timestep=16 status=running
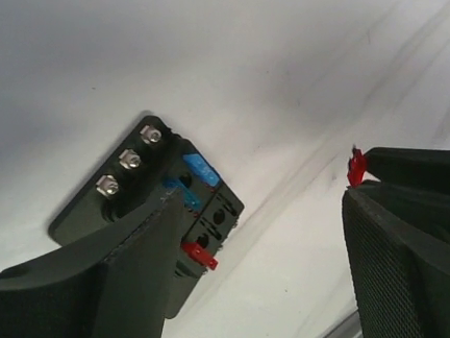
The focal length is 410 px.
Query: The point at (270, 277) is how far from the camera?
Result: 28.0 centimeters
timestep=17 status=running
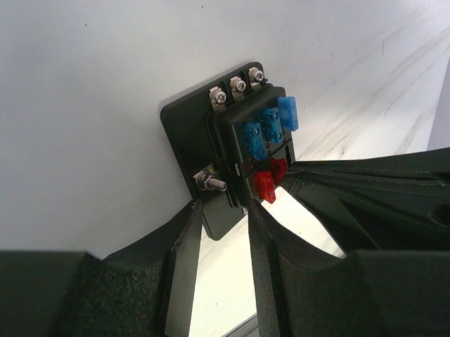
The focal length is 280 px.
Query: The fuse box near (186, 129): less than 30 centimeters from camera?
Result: yes
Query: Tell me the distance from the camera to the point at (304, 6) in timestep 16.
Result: 26.5 centimeters
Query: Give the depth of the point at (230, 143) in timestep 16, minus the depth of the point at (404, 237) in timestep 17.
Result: 13.5 centimeters
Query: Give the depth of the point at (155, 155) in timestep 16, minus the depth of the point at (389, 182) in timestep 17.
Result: 8.3 centimeters
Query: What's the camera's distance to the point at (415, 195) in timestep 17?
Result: 10.2 centimeters
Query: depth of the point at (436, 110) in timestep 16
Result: 44.5 centimeters
